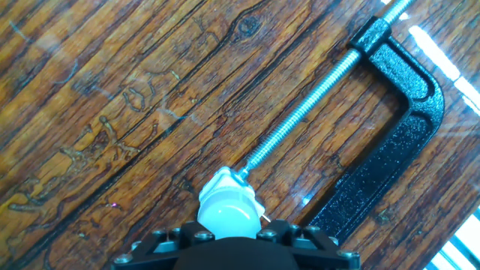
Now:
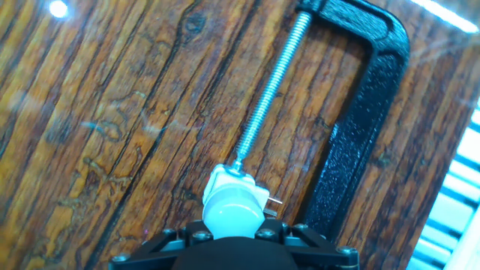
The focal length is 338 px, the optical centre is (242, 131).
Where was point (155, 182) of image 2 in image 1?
[160, 162]
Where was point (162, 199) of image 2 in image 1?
[160, 181]
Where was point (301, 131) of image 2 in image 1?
[314, 162]
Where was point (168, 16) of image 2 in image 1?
[226, 11]
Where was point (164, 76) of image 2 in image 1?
[203, 65]
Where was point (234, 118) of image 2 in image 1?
[255, 127]
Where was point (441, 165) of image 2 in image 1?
[436, 241]
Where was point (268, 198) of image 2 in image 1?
[262, 215]
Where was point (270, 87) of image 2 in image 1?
[300, 110]
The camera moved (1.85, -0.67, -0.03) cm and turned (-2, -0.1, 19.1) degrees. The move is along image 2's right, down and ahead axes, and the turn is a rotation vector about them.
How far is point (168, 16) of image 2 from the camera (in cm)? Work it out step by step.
Match in image 1: (226, 11)
Lens distortion: small
Without the rotation = (226, 11) rotated by (2, 0.1, -19.1) degrees = (186, 10)
Shift in x = 186 - 168 = 18 px
Pixels from centre = 186 - 242 = -56 px
Depth = (focal length * move right - pixels from centre * move ahead) / shift = (338 * 1.85 - (-56) * (-0.03)) / 18 = (625.3 - 1.68) / 18 = 623.62 / 18 = 34.6 cm
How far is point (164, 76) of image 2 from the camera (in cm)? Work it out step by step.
Match in image 1: (203, 65)
Lens distortion: small
Without the rotation = (203, 65) rotated by (2, 0.1, -19.1) degrees = (182, 69)
Shift in x = 182 - 164 = 18 px
Pixels from centre = 182 - 242 = -60 px
Depth = (focal length * move right - pixels from centre * move ahead) / shift = (338 * 1.85 - (-60) * (-0.03)) / 18 = (625.3 - 1.8) / 18 = 623.5 / 18 = 34.6 cm
